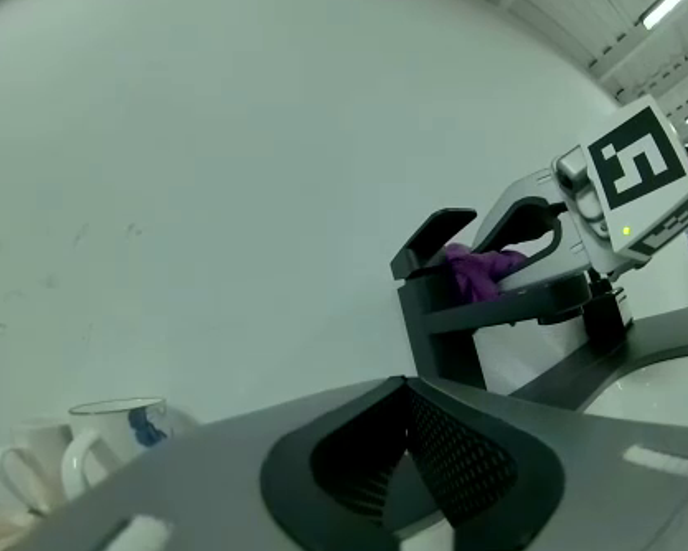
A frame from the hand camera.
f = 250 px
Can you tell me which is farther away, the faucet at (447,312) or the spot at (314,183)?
Probably the spot at (314,183).
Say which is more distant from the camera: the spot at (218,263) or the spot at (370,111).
The spot at (370,111) is the more distant one.
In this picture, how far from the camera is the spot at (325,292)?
Approximately 24.8 cm.
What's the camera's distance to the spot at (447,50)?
The depth is 43.4 cm.
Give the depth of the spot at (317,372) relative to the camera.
I'd estimate 22.8 cm.
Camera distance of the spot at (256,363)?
The depth is 22.1 cm.
